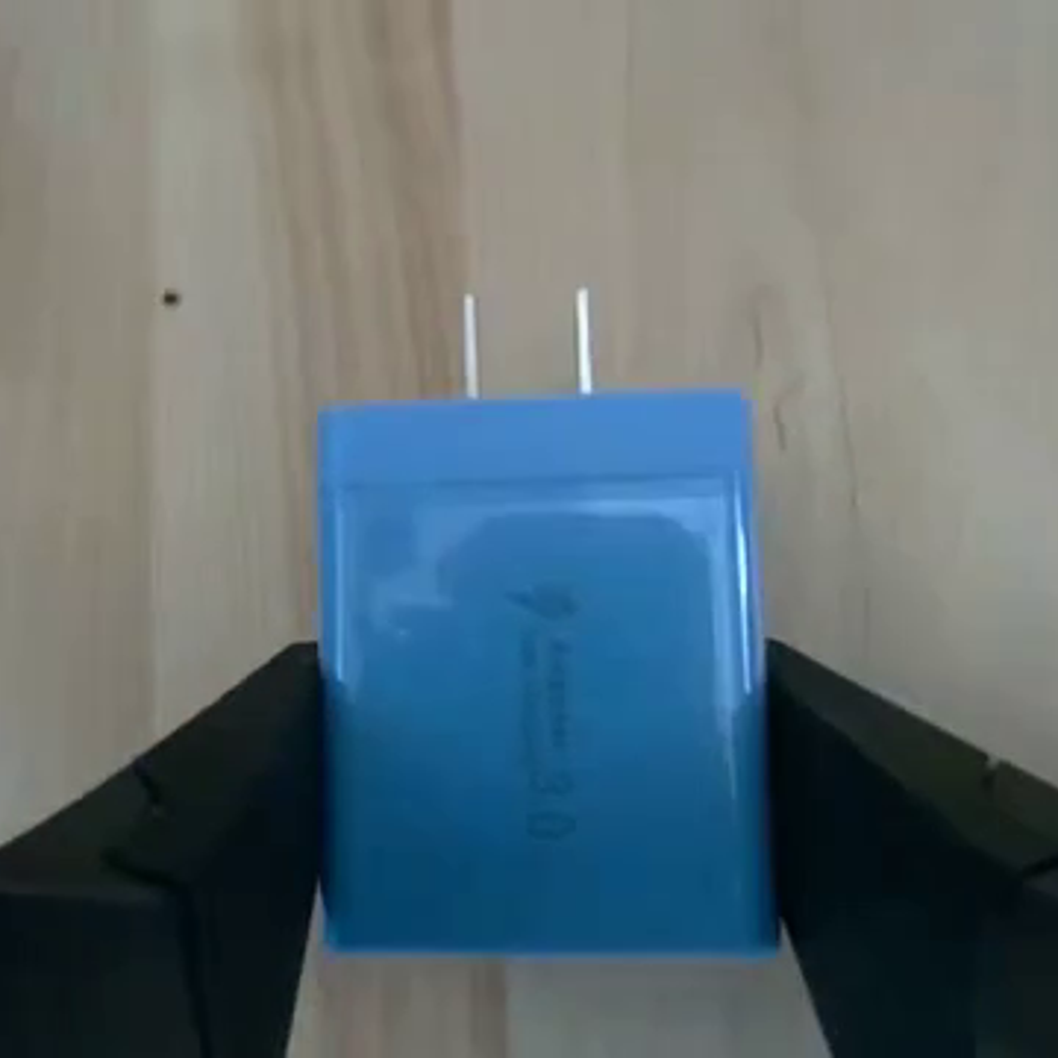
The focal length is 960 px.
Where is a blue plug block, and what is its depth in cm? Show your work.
Location: (542, 692)
Edge pixels: (539, 399), (551, 954)
Size in the image = sqrt((551 - 539)^2 + (954 - 399)^2) = 555 px
Real size ≈ 5.3 cm
Distance = focal length * real size / size in the image = 960 * 5.3 / 555 = 9.2 cm
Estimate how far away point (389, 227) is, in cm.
13.2
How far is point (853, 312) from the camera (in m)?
0.12
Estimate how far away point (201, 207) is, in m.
0.14
